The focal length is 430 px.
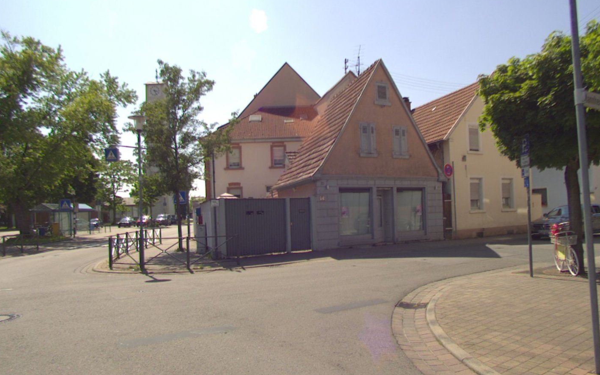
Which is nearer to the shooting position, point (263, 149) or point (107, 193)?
point (263, 149)

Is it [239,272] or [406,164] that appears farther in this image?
[406,164]

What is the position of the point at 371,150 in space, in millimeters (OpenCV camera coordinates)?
(2907, -1437, 17476)

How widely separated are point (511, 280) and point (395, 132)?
1043 centimetres

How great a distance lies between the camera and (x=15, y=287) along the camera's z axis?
9844 millimetres

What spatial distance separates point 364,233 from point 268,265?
572cm

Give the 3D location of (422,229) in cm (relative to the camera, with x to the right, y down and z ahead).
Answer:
(548, 183, 1911)

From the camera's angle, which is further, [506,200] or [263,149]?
[263,149]

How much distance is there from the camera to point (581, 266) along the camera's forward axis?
878cm

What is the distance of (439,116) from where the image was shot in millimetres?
23024

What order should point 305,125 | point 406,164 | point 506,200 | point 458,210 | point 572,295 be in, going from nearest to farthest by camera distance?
1. point 572,295
2. point 406,164
3. point 458,210
4. point 506,200
5. point 305,125

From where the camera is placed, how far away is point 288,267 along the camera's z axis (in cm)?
1311

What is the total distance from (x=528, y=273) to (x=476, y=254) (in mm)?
4175

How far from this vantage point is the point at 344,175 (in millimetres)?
16826

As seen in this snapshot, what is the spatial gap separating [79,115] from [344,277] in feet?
95.9

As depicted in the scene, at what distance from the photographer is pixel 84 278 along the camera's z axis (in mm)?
11409

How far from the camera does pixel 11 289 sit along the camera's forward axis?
9489mm

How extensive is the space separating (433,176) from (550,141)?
34.6 ft

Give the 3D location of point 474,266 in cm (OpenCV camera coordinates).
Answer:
(462, 203, 1128)

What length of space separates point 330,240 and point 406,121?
6.29 m

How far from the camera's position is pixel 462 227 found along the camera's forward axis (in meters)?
20.0

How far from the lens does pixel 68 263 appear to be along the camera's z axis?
52.9 feet

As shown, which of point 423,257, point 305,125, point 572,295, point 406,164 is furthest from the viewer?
point 305,125
